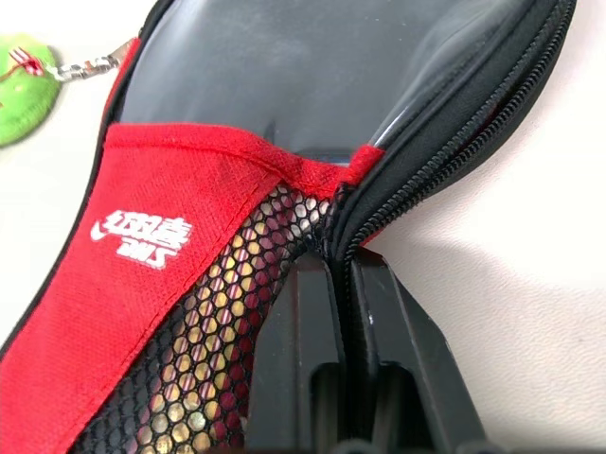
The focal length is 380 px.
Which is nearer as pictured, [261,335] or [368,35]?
[261,335]

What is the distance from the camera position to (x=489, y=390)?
88mm

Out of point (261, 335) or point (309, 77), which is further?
point (309, 77)

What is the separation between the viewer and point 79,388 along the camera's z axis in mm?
89

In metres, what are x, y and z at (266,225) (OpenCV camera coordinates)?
(-0.008, 0.000, 0.095)

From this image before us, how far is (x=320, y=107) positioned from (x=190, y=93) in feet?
0.16

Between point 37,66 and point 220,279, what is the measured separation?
0.649ft

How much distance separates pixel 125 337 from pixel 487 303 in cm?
9.0

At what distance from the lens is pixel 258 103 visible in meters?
0.12

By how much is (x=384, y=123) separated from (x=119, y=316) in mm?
84

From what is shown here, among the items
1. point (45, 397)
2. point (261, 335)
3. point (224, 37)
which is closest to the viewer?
point (261, 335)

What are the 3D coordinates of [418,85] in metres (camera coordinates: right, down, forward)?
(0.030, -0.036, 0.094)

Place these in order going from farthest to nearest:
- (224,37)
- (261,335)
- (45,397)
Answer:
(224,37) > (45,397) > (261,335)

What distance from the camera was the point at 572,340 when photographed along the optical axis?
87 millimetres

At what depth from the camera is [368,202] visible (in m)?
0.08

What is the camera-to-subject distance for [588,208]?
9.5 centimetres

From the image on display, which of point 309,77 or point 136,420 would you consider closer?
point 136,420

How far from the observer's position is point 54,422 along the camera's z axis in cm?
8.8

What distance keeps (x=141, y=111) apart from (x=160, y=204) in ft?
0.16

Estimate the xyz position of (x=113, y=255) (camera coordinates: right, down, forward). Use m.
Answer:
(-0.052, 0.008, 0.104)

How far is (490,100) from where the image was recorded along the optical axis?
0.272 feet

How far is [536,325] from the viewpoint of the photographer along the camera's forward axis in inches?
3.53

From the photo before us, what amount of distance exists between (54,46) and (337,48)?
191mm
